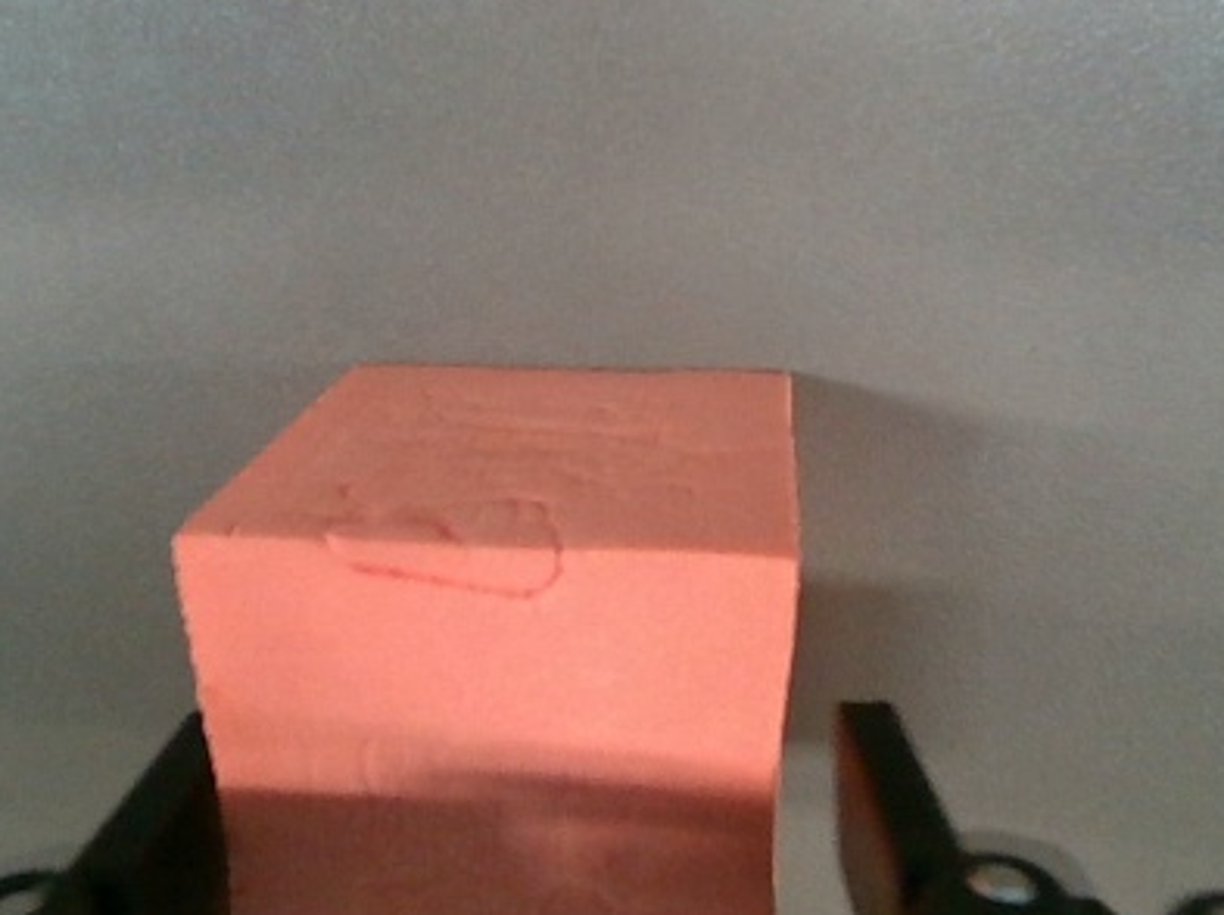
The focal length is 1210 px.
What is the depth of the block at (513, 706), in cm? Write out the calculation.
Actual span ≈ 5.9 cm
Opposite edges: (201, 703), (784, 710)
Span in the image = √((784 - 201)² + (710 - 703)²) = 583 px
Depth = focal length · actual span / span in the image = 1210 · 5.9 / 583 = 12.2 cm
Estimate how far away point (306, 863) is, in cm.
12.7
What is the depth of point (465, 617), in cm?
11.6
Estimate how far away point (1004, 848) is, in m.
0.172
